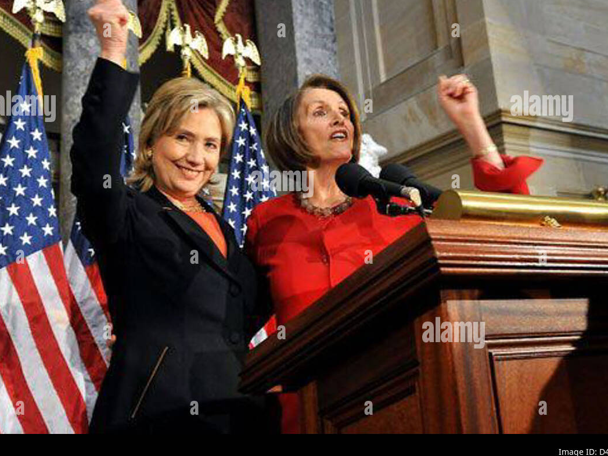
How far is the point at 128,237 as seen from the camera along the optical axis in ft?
4.94

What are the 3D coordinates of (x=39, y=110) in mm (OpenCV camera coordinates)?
(-1400, -624, 4002)

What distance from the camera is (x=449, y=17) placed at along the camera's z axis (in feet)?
17.4

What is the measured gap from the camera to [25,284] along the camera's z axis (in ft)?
11.2

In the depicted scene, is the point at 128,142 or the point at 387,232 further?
the point at 128,142

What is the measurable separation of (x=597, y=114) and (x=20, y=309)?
396 cm

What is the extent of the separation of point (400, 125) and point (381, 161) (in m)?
0.29

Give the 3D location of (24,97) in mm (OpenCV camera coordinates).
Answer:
(-1475, -690, 3987)

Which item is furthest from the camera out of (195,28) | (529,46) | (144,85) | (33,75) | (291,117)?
(144,85)

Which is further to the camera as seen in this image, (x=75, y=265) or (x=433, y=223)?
(x=75, y=265)

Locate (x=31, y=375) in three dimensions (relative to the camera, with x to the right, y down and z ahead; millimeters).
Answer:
(-1150, 622, 3209)

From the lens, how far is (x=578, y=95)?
5.25 meters

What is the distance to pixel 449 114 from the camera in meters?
1.59

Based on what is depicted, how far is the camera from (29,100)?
398cm

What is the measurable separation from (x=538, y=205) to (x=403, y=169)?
0.86ft

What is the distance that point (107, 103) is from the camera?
142 centimetres

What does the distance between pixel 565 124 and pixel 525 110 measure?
15.4 inches

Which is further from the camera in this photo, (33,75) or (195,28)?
(195,28)

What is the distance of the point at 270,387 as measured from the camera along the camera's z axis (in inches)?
45.1

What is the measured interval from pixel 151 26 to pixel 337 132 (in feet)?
15.2

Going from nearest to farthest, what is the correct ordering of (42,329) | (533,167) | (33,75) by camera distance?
1. (533,167)
2. (42,329)
3. (33,75)

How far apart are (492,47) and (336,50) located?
1585 mm

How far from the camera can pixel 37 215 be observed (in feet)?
12.1
